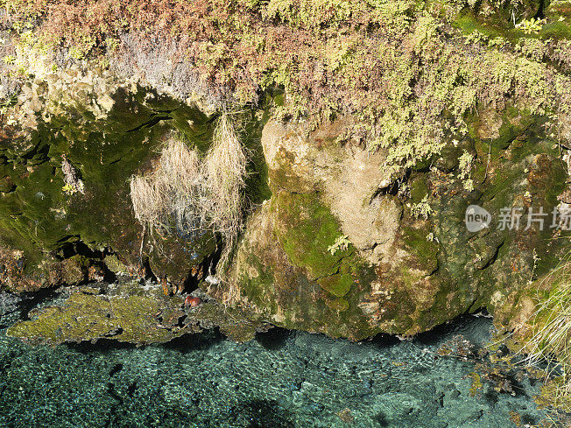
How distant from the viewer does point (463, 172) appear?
5.08 m

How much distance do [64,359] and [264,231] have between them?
99.1 inches

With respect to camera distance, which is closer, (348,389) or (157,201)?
(348,389)

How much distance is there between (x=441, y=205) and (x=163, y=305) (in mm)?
3522

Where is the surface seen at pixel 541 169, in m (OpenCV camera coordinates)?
(2.69, -0.47, 5.04)

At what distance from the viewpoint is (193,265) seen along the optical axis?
6.12 metres

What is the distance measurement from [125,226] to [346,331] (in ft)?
9.79

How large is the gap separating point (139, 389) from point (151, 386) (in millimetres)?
116

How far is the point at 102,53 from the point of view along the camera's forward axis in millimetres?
5235

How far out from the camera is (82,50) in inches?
205

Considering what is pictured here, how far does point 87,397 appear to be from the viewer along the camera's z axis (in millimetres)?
4790

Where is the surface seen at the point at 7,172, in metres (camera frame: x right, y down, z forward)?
(-3.24, -0.48, 5.90)

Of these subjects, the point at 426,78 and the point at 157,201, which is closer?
the point at 426,78

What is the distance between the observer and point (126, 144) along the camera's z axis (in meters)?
5.69

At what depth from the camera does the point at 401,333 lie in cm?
543

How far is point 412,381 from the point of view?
4943mm

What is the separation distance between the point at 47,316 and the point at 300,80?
402 cm

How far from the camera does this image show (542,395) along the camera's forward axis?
4.62 m

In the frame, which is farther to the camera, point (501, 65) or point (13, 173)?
point (13, 173)

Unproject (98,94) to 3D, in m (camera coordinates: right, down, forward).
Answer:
(-1.98, -1.26, 5.31)

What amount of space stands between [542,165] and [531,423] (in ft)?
8.36
